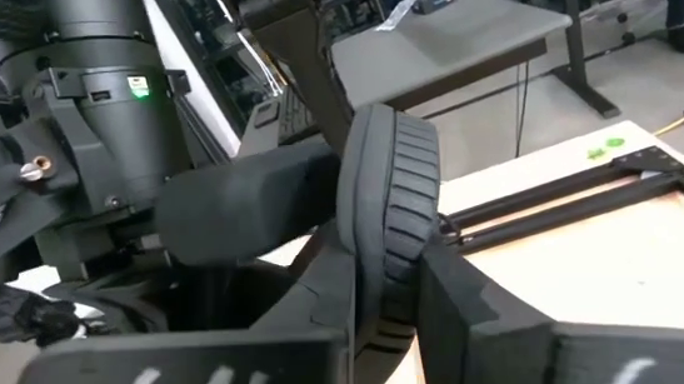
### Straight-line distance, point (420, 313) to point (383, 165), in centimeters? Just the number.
3.5

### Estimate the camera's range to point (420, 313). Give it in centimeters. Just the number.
8.7

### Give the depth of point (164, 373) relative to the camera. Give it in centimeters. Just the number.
3.6

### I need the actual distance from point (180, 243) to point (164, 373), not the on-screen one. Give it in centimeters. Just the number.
12.0

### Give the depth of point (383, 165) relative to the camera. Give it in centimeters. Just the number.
9.9

